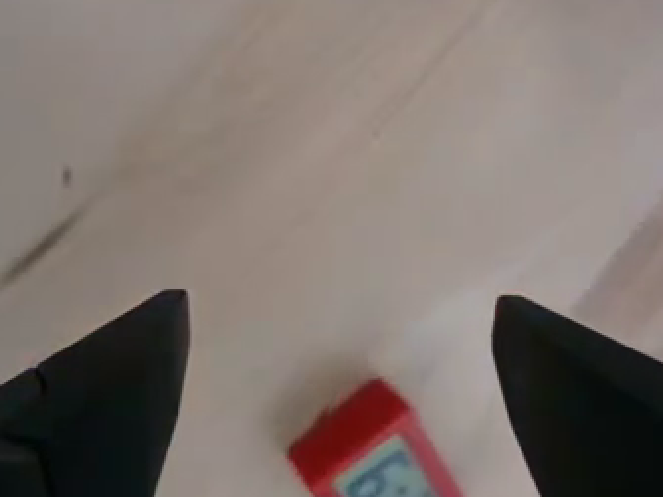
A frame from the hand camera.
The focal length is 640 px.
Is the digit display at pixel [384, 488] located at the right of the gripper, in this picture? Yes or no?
yes
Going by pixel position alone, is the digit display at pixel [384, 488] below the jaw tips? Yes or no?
Yes.
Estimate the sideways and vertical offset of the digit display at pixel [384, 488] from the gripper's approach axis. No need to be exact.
Aligning the claw with the digit display at pixel [384, 488] in the end effector's frame takes 2 cm right and 8 cm down.
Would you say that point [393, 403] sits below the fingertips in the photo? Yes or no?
Yes.
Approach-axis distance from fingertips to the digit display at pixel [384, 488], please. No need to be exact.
The digit display at pixel [384, 488] is 5 cm ahead.
